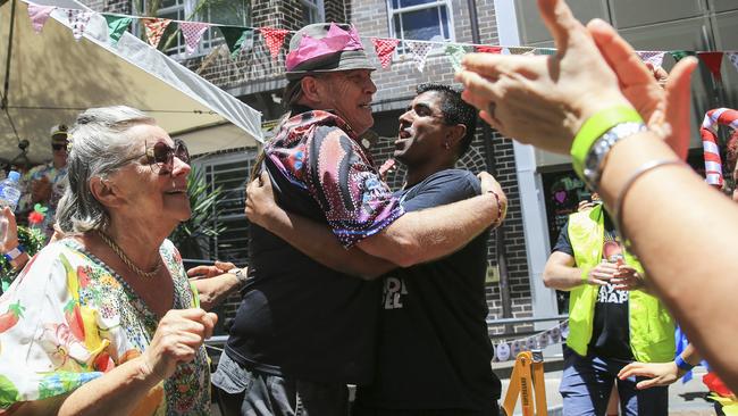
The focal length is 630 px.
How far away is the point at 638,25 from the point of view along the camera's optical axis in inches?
385

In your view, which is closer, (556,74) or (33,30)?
(556,74)

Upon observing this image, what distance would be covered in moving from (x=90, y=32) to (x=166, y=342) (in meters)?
4.85

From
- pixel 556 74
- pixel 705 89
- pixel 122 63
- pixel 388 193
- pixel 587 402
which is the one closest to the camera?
pixel 556 74

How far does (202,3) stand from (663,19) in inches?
287

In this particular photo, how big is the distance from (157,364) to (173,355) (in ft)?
0.20

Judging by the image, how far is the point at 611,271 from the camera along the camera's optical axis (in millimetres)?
3873

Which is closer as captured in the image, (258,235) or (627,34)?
(258,235)

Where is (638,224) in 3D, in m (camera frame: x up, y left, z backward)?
(-0.02, -0.39, -0.92)

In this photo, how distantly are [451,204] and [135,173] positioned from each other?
3.45 ft

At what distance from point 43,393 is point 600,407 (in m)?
3.52

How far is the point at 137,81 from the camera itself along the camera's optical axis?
6.55 meters

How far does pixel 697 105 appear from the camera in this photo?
9531mm

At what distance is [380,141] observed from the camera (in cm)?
1058

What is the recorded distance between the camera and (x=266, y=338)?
208 centimetres

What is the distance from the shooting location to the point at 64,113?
6.90 m

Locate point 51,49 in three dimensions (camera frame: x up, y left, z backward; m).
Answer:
(1.68, 3.37, -6.66)

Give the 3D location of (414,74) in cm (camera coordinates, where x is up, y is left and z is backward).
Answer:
(225, -77, -1058)

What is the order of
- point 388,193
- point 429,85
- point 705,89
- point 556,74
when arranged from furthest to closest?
point 705,89, point 429,85, point 388,193, point 556,74

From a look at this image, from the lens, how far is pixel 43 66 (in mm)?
6707

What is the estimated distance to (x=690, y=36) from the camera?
9.62 m

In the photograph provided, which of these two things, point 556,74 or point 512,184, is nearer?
point 556,74

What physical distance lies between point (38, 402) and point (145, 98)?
556 cm
